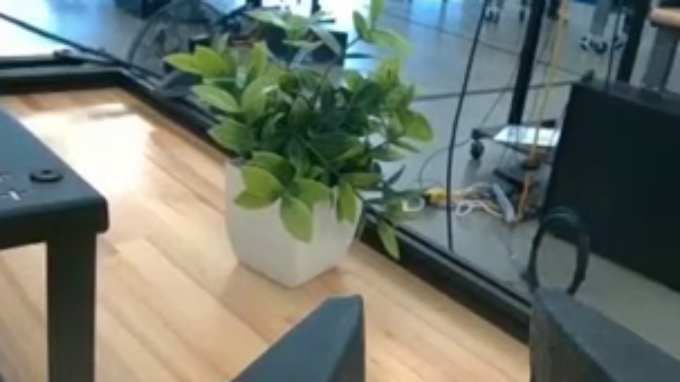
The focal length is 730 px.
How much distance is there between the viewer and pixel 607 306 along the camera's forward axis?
2.253 metres

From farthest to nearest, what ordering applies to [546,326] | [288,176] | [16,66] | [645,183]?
[645,183] > [16,66] > [288,176] > [546,326]

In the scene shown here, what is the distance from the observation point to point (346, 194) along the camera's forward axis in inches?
16.08

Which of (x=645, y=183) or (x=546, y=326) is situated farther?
(x=645, y=183)

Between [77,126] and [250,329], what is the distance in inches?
13.23

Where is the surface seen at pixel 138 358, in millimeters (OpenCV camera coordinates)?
(-105, 88, 386)

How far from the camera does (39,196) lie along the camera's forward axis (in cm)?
22.4

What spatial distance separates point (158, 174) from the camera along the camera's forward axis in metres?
0.604

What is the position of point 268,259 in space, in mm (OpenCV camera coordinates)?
(-43, 42, 442)

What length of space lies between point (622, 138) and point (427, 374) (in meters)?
2.037

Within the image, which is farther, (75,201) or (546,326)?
(75,201)

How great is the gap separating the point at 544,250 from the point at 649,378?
7.995 ft

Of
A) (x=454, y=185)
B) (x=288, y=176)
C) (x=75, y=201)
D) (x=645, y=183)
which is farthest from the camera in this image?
(x=454, y=185)

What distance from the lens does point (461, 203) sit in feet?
9.005

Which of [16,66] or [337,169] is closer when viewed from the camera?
[337,169]

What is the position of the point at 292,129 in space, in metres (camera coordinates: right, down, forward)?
(-0.026, -0.035, 0.413)

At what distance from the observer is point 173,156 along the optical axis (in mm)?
642

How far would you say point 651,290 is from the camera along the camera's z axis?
237.2cm

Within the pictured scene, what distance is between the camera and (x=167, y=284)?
45.9 centimetres

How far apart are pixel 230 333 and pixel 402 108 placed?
0.537ft

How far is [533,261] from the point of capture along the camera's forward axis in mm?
2310

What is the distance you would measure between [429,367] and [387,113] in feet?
0.488

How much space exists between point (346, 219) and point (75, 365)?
19.2cm
